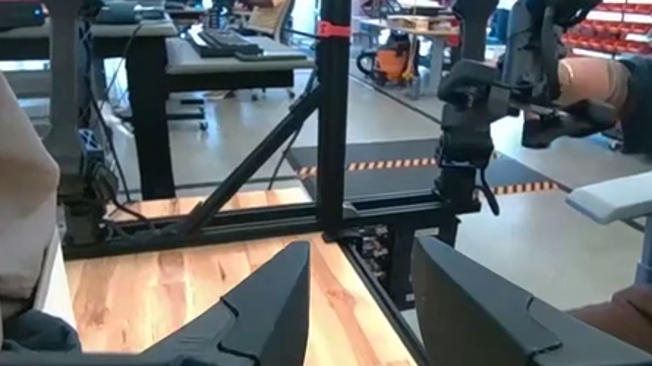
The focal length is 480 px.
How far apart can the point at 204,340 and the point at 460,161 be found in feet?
2.801

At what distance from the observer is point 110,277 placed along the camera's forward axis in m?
0.665

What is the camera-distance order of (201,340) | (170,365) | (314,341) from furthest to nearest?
(314,341) > (201,340) > (170,365)

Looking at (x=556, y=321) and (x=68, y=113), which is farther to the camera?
(x=68, y=113)

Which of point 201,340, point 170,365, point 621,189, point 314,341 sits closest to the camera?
point 170,365

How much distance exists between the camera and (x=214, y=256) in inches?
28.68

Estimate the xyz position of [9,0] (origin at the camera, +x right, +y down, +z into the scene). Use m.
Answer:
(-0.683, -0.393, 1.007)

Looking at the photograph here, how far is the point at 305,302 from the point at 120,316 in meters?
0.577

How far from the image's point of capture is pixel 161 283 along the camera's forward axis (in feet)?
2.155

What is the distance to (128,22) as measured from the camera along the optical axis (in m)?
1.047

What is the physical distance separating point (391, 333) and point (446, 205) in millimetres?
363

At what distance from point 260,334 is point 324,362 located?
0.509 metres

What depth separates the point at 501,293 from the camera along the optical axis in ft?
0.249

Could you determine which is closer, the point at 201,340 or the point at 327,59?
the point at 201,340

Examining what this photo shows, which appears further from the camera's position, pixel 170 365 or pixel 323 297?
pixel 323 297

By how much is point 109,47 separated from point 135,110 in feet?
0.495

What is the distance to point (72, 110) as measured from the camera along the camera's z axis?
1.991 ft

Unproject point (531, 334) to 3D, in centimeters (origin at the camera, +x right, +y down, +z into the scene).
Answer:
(2.7, 2.0, 6.3)

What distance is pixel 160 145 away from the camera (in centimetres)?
114.1

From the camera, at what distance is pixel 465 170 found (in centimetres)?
88.4

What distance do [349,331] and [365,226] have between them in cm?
26.5

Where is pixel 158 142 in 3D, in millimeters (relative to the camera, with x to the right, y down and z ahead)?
(-402, -97, 1137)

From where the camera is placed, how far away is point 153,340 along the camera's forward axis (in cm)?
55.2
